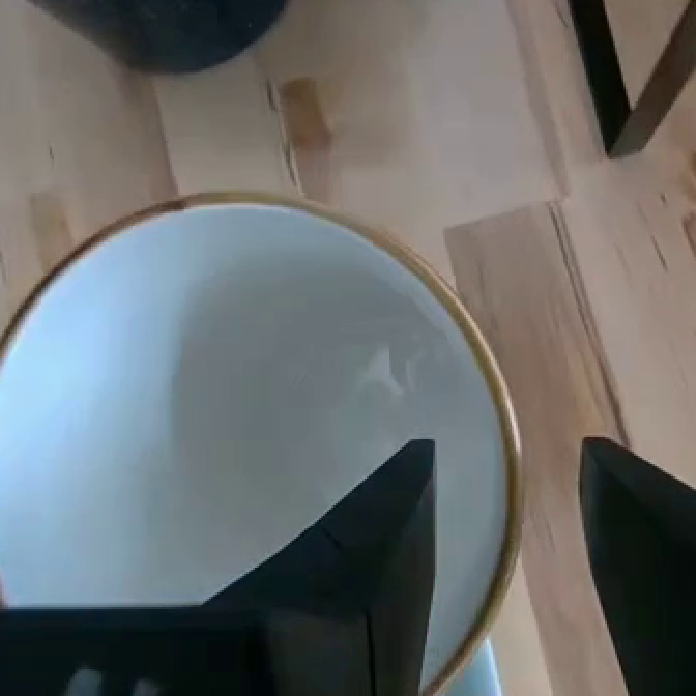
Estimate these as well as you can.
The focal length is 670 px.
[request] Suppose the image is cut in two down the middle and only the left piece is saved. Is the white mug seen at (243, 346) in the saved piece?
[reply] yes
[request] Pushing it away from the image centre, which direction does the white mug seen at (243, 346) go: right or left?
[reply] left
